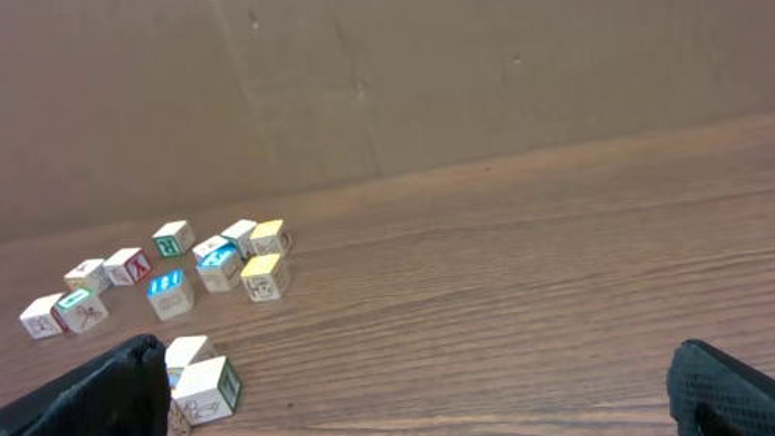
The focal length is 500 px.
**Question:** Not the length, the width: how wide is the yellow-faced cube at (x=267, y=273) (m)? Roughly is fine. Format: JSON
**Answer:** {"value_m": 0.04}

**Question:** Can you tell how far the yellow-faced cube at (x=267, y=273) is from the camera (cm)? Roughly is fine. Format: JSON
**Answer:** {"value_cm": 45}

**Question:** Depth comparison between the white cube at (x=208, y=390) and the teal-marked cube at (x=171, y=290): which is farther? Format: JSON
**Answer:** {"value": "teal-marked cube"}

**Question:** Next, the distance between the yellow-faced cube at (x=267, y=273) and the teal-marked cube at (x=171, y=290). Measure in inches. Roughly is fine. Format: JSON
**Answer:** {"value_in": 4}

